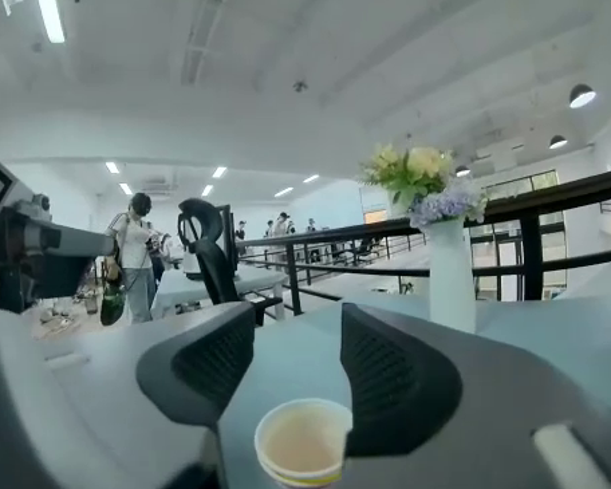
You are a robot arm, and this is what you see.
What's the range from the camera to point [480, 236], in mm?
I'd estimate 5390 mm.
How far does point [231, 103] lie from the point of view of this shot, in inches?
Depth: 105.6 in.
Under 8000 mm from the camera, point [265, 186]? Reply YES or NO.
YES.
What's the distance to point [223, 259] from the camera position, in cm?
54.8 cm from the camera.
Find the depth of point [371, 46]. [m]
2.121 m.
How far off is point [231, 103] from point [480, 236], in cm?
763.1 cm
